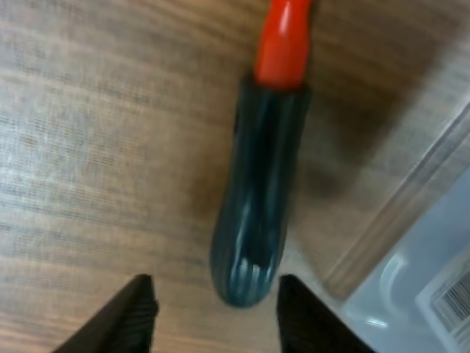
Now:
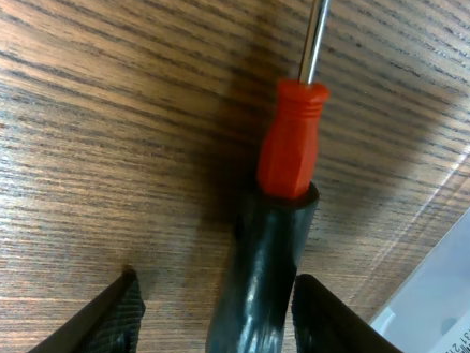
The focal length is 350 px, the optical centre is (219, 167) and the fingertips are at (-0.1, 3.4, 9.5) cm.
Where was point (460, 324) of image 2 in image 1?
[461, 255]
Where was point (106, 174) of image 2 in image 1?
[119, 64]
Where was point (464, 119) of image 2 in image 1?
out of view
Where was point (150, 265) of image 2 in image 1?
[157, 164]
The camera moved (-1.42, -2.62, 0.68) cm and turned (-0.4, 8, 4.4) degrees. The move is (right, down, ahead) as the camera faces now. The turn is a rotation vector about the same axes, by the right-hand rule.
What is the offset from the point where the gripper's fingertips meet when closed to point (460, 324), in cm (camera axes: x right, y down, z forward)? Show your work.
Same point in image 1: (461, 255)
Lens distortion: small
Without the rotation = (461, 255) rotated by (0.4, -8, -4.4) degrees = (400, 230)
Parallax in y = 230 - 324 = -94 px
Pixels from centre = 230 - 167 = 63 px
Depth = (focal length * move down - pixels from centre * move ahead) / parallax = (350 * (-2.62) - 63 * 0.68) / (-94) = (-917 - 42.84) / (-94) = -959.84 / (-94) = 10.2 cm
Right of the camera = (x - centre x) * depth / focal length = (460 - 219) * 10.2 / 350 = 7.0 cm
Down from the camera = (y - centre y) * depth / focal length = (324 - 167) * 10.2 / 350 = 4.6 cm
From the fingertips = (right, down, depth) - fingertips = (7.0, 4.6, 10.2) - (-0.1, 3.4, 9.5) = (7.1, 1.2, 0.7) cm
Would closing now pinch that exact spot? no
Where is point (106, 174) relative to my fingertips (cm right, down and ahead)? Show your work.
Same point in image 1: (119, 64)
Lens distortion: small
Without the rotation = (119, 64) rotated by (0.4, -8, -4.4) degrees = (55, 66)
Parallax in y = 66 - 174 = -108 px
Pixels from centre = 66 - 167 = -101 px
Depth = (focal length * move down - pixels from centre * move ahead) / parallax = (350 * (-2.62) - (-101) * 0.68) / (-108) = (-917 - (-68.68)) / (-108) = -848.32 / (-108) = 7.9 cm
Right of the camera = (x - centre x) * depth / focal length = (106 - 219) * 7.9 / 350 = -2.6 cm
Down from the camera = (y - centre y) * depth / focal length = (174 - 167) * 7.9 / 350 = 0.2 cm
From the fingertips = (right, down, depth) - fingertips = (-2.6, 0.2, 7.9) - (-0.1, 3.4, 9.5) = (-2.5, -3.2, -1.6) cm
Would closing now pinch that exact spot? no
